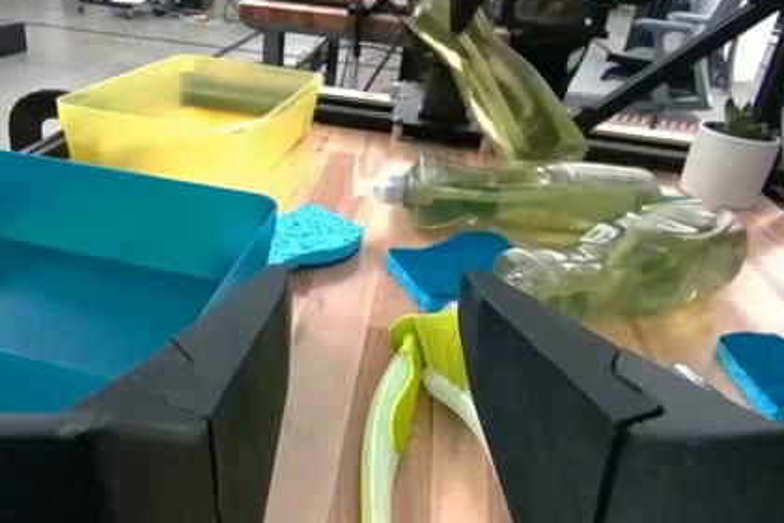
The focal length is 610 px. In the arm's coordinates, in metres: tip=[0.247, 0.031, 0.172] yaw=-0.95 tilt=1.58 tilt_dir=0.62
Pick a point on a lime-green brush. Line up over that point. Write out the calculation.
Lime-green brush: at (406, 385)
Spot straight below the gripper: below the picture
Error right in the picture ~ 0.038 m
Error up in the picture ~ 0.163 m
Picture right, in the arm's axes = (cos(yaw), sin(yaw)) = (cos(-0.95), sin(-0.95)) = (0.582, -0.813)
Picture up, in the arm's axes = (-sin(yaw), cos(yaw)) = (0.813, 0.582)
Move = error right * picture right + error up * picture up = 0.038 * (0.582, -0.813) + 0.163 * (0.813, 0.582) = (0.155, 0.064) m
Target = tip + move = (0.247, 0.031) + (0.155, 0.064) = (0.402, 0.095) m
Distance to move = sqrt(0.155**2 + 0.064**2) = 0.168 m
Lined up already (within 0.02 m)? 0.168 >= 0.02, so no
